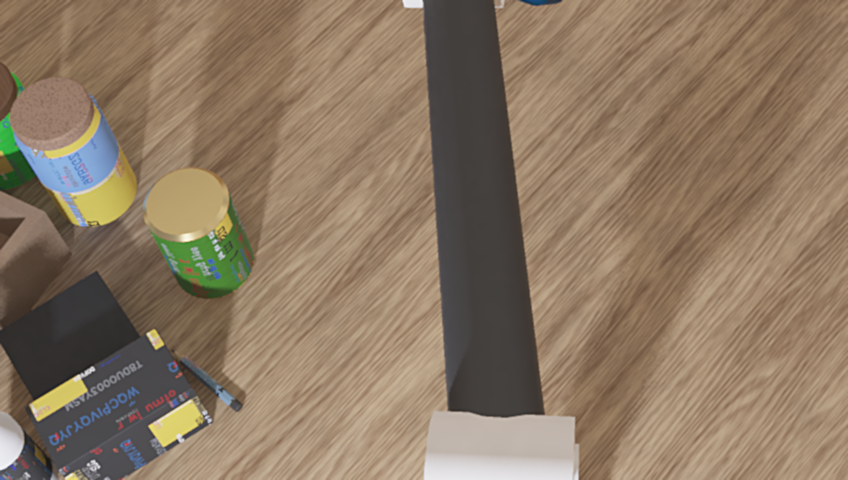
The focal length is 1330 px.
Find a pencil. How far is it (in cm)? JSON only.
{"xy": [209, 382], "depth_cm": 114.3}
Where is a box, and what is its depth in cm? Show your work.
Pixel: (119, 413)
Endpoints: (51, 456), (184, 376)
Apparent size = sqrt((184 - 51)^2 + (456 - 376)^2) = 155 px
Physical size: about 12.1 cm
Depth = focal length * physical size / apparent size = 1330 * 12.1 / 155 = 103.8 cm
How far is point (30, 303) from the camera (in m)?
1.203
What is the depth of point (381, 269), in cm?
119.3
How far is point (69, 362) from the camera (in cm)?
113.4
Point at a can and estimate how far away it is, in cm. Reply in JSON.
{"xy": [199, 232], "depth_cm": 110.3}
